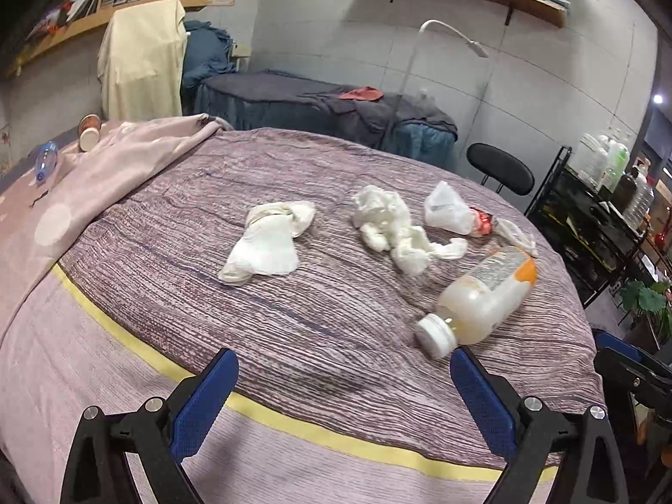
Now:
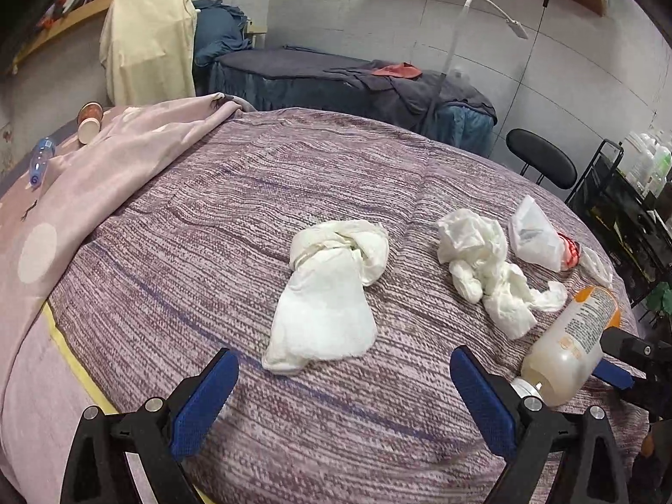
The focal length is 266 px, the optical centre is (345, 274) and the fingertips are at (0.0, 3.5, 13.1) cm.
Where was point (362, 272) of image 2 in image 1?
[292, 228]
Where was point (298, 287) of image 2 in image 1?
[248, 237]
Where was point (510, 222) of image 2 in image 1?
[425, 201]
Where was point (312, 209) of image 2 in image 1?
[267, 197]
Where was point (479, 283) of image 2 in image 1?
[384, 237]
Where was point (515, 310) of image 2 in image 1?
[412, 253]
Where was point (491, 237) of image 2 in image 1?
[389, 201]
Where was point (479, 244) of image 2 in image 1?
[379, 207]
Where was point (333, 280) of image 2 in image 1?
[271, 233]
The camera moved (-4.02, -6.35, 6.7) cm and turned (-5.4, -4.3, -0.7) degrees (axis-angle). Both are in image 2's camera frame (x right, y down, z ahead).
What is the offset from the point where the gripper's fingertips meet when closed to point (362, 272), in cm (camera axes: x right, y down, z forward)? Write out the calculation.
In image 1: (292, 228)
Lens distortion: small
With the camera's turn undone = (292, 228) rotated by (5.4, 4.3, 0.7) degrees = (312, 202)
Disparity in y = 202 - 272 = -70 px
Pixels from centre = 202 - 274 = -72 px
Depth = (focal length × move down - pixels from centre × move ahead) / disparity = (266 × (-6.35) - (-72) × 6.7) / (-70) = (-1689.1 - (-482.4)) / (-70) = -1206.7 / (-70) = 17.2 cm
Right of the camera = (x - centre x) × depth / focal length = (362 - 345) × 17.2 / 266 = 1.1 cm
Down from the camera = (y - centre y) × depth / focal length = (272 - 274) × 17.2 / 266 = -0.1 cm
From the fingertips = (right, down, depth) - fingertips = (1.1, -0.1, 17.2) - (0.0, 3.5, 13.1) = (1.1, -3.6, 4.1) cm
Would the fingertips close on that exact spot? no
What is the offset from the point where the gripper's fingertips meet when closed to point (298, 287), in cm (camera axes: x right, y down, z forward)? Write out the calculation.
In image 1: (248, 237)
Lens distortion: small
With the camera's turn undone = (248, 237) rotated by (5.4, 4.3, 0.7) degrees = (269, 211)
Disparity in y = 211 - 287 = -76 px
Pixels from centre = 211 - 274 = -63 px
Depth = (focal length × move down - pixels from centre × move ahead) / disparity = (266 × (-6.35) - (-63) × 6.7) / (-76) = (-1689.1 - (-422.1)) / (-76) = -1267 / (-76) = 16.7 cm
Right of the camera = (x - centre x) × depth / focal length = (298 - 345) × 16.7 / 266 = -3.0 cm
Down from the camera = (y - centre y) × depth / focal length = (287 - 274) × 16.7 / 266 = 0.8 cm
From the fingertips = (right, down, depth) - fingertips = (-3.0, 0.8, 16.7) - (0.0, 3.5, 13.1) = (-3.0, -2.7, 3.6) cm
Would the fingertips close on that exact spot? no
